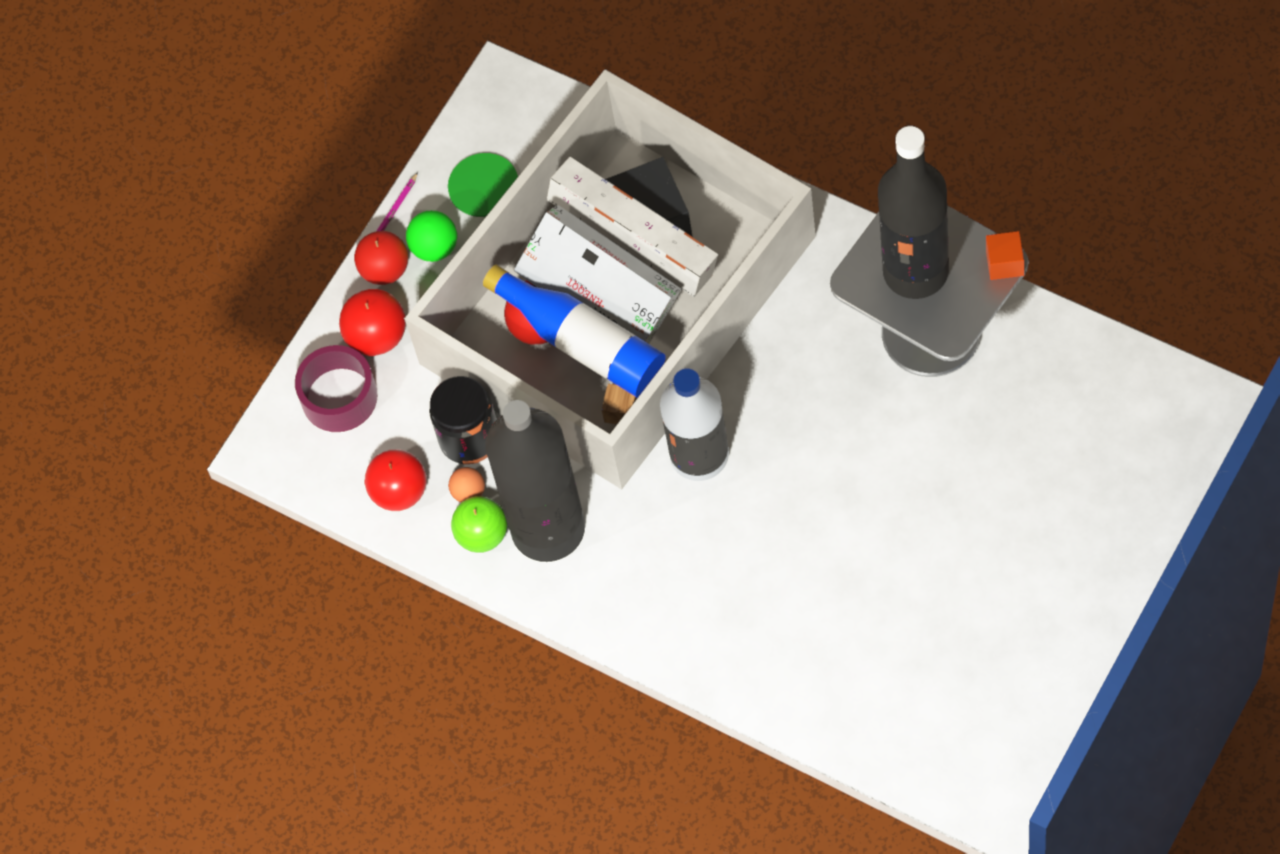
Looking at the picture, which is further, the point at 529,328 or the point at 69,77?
the point at 69,77

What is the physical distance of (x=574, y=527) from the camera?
4.247m

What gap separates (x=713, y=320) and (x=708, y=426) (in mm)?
150

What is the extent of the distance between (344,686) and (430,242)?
3.226ft

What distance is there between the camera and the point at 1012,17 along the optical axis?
5.566m

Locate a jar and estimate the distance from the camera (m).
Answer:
(461,419), 4.265 m

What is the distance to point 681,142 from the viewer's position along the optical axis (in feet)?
14.537

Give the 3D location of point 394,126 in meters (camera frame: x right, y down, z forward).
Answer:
(-0.371, -0.454, 5.580)

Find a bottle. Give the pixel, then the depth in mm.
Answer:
(535, 482), 4090 mm

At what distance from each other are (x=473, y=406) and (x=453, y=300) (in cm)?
16.3

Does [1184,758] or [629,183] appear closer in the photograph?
[629,183]

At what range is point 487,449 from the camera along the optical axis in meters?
4.093

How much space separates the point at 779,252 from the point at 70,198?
1.599m

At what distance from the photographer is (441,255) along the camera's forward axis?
443.7 cm

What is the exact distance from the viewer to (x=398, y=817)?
510.3 cm

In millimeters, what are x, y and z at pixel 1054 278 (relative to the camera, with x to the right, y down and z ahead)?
(603, -216, 5371)

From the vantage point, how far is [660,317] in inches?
169.52

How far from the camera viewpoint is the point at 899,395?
14.237ft

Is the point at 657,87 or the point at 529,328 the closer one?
the point at 529,328
